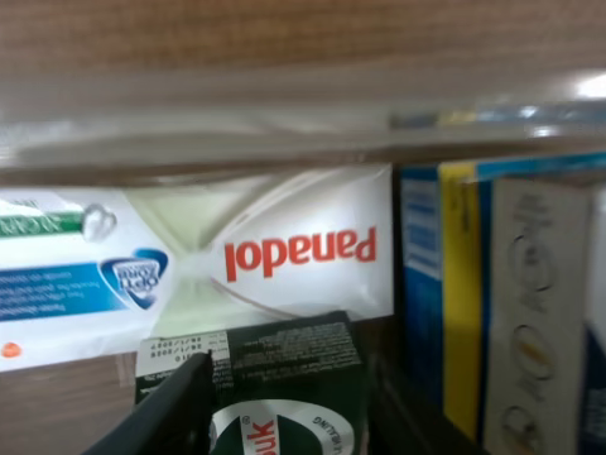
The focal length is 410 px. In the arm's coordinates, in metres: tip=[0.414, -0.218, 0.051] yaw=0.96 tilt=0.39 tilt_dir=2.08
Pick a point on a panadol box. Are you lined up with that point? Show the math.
Panadol box: pixel (292, 247)
Where the gripper would land: (273, 336)
Offset right in the picture ~ 0.007 m
Offset up in the picture ~ 0.025 m
Picture right, in the arm's axes = (cos(yaw), sin(yaw)) = (cos(0.96), sin(0.96)) = (0.574, 0.819)
Picture up, in the arm's axes = (-sin(yaw), cos(yaw)) = (-0.819, 0.574)
Move = offset right * picture right + offset up * picture up = 0.007 * (0.574, 0.819) + 0.025 * (-0.819, 0.574) = (-0.016, 0.020) m
New position = tip + move = (0.414, -0.218) + (-0.016, 0.020) = (0.398, -0.198) m
Length of the move = sqrt((-0.016)**2 + 0.020**2) = 0.026 m
Lined up (within 0.02 m)? 0.026 >= 0.02, so no
